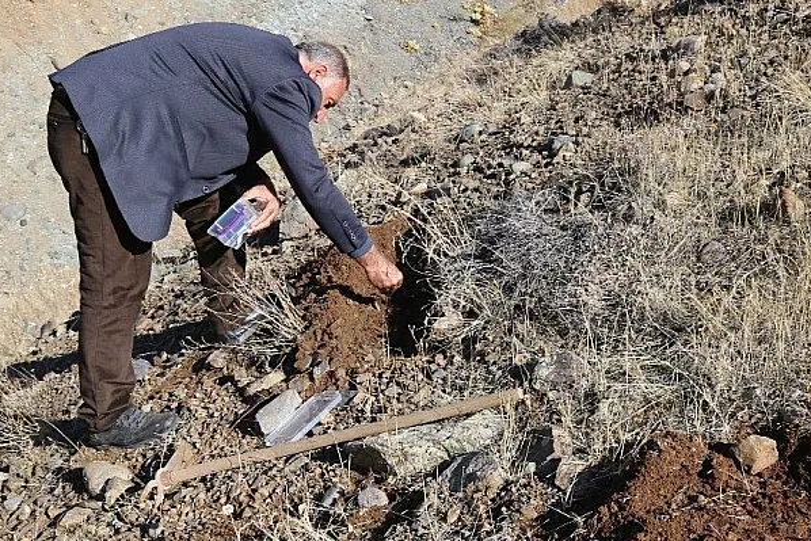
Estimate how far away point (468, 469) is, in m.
3.049
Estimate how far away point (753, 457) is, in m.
2.816
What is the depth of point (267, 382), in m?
3.852
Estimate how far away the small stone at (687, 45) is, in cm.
597.7
